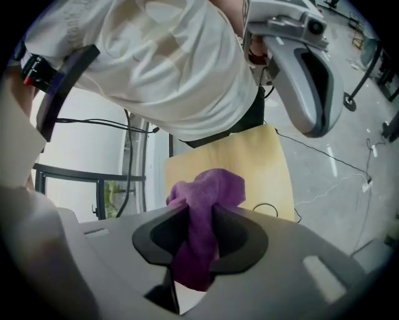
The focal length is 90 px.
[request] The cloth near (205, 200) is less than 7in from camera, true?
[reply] Yes.
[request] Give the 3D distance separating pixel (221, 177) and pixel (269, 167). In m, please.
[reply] About 0.268m.
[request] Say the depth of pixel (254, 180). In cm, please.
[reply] That's 30.1cm.
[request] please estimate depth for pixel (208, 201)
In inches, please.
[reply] Maybe 3.8in.
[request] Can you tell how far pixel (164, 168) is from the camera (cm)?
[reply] About 57.6cm.
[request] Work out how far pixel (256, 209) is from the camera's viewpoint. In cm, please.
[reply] Roughly 28.0cm from the viewpoint.
